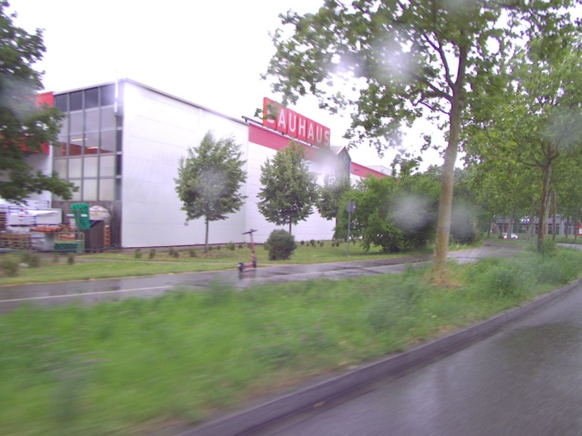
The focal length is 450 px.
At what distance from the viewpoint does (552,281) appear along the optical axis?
12.8m

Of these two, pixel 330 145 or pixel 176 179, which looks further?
pixel 330 145

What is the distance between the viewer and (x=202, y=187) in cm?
2231

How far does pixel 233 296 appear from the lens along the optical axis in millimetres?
7447

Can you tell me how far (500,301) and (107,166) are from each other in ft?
68.8

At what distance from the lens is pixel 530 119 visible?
20.7m

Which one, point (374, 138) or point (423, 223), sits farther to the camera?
point (423, 223)

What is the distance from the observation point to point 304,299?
790 centimetres

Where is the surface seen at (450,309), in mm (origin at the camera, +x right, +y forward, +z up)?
(2696, 7967, -1500)

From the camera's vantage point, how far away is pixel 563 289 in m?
12.5

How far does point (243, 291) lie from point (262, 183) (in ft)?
81.4

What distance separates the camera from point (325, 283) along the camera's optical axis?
10.2m

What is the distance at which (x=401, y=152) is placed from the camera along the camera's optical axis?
14.4 meters

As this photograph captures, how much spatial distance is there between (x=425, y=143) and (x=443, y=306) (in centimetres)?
799

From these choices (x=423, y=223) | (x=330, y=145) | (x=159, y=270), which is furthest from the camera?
(x=330, y=145)

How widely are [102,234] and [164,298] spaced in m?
16.9

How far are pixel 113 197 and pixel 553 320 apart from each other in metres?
21.1

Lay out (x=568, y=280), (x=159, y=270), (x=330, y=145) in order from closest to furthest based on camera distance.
(x=159, y=270), (x=568, y=280), (x=330, y=145)

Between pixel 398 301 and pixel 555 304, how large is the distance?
526 centimetres

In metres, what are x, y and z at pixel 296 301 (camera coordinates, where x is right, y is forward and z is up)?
(0.08, 7.78, -1.37)

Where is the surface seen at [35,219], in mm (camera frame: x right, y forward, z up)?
(-14206, 24095, -52)

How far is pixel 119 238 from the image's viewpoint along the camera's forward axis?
23.5 metres

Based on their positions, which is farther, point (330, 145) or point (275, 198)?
point (330, 145)
